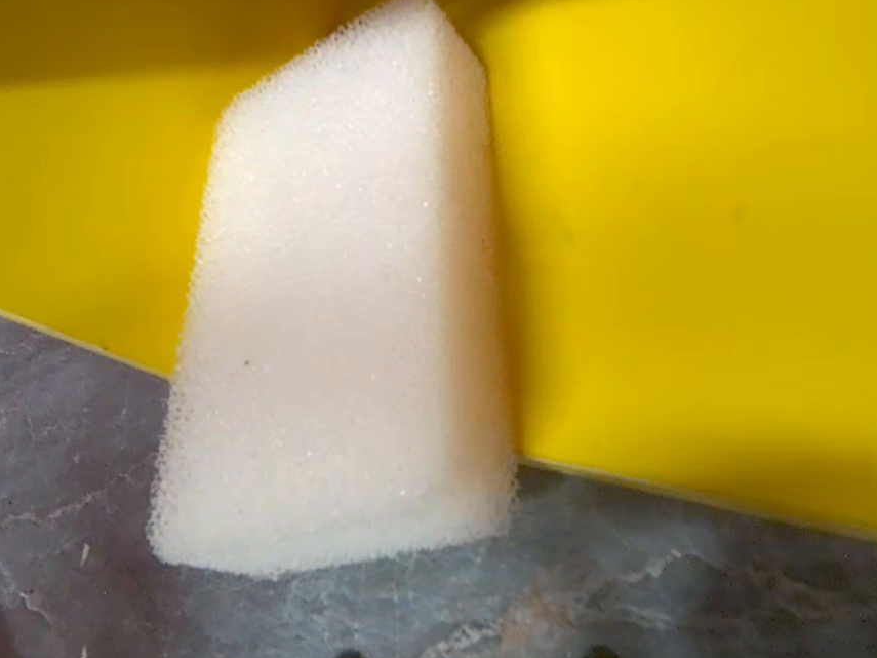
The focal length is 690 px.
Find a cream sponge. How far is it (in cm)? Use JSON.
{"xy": [341, 298], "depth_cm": 13.5}
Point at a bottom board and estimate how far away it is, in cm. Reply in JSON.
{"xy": [875, 178], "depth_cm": 11.4}
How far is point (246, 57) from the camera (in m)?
0.20
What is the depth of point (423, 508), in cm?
11.3
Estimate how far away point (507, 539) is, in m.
0.14
